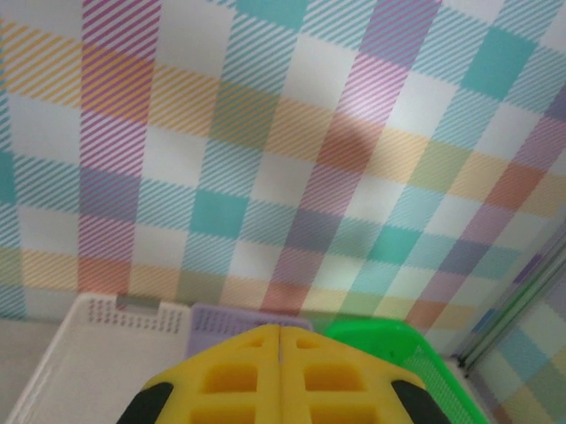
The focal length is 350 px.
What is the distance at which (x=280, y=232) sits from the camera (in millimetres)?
632

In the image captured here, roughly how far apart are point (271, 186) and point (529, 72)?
44.0cm

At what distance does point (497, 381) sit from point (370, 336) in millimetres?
370

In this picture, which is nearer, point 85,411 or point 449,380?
point 85,411

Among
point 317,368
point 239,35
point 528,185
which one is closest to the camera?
point 317,368

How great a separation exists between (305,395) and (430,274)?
0.769m

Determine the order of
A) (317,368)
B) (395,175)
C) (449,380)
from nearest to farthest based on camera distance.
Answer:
(317,368)
(395,175)
(449,380)

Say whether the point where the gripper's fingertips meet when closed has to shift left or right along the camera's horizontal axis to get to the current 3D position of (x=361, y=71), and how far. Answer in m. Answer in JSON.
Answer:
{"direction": "right", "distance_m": 0.119}

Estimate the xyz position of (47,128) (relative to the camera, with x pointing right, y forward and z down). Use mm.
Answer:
(-322, 480, -118)

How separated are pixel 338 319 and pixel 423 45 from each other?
1.859ft

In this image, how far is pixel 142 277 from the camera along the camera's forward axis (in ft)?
2.112

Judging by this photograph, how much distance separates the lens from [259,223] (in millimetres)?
616

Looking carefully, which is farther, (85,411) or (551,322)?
(551,322)

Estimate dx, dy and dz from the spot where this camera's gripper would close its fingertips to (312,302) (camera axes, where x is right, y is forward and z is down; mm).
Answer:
(73, 651, 156)

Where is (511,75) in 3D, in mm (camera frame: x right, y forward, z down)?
(362, 532, -214)

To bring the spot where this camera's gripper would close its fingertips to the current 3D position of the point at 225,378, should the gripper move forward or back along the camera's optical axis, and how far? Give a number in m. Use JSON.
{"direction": "back", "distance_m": 0.020}

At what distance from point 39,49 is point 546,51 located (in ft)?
2.328

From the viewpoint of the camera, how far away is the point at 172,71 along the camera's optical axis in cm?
46.4

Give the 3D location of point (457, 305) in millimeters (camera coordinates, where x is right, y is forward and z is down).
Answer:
(427, 820, 219)

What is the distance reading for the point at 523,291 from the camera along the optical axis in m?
0.803

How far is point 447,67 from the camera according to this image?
1.682ft

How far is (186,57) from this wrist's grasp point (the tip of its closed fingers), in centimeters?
45.4

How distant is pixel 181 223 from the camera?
0.592 m

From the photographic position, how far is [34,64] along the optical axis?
1.433 feet

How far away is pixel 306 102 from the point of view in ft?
1.680

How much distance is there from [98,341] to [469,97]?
2.533ft

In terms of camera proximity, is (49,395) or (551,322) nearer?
(49,395)
